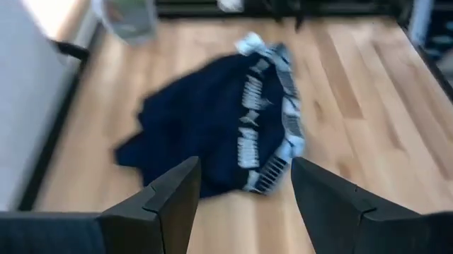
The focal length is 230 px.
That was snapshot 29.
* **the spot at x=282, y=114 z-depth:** 15.5 inches
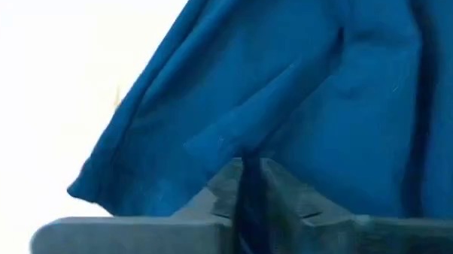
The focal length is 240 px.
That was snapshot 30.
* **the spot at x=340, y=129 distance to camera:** 4.4 inches
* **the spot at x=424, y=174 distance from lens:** 4.2 inches
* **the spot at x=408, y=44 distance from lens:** 4.5 inches
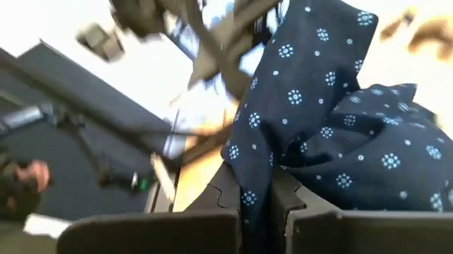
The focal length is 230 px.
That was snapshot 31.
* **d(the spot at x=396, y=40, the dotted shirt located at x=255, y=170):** 18.9 inches
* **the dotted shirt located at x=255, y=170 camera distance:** 3.1 inches
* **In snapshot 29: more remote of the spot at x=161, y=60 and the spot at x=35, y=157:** The spot at x=161, y=60
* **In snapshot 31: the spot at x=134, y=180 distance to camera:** 34.5 inches
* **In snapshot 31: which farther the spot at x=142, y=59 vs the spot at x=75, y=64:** The spot at x=142, y=59
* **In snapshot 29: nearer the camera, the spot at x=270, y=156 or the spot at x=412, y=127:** The spot at x=270, y=156
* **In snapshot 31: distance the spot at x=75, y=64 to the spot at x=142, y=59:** 28.1 inches
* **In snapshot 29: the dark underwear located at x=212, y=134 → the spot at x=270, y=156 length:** 3.9 inches
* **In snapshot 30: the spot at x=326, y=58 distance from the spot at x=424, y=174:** 2.7 inches
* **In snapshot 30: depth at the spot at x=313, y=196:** 2.7 inches
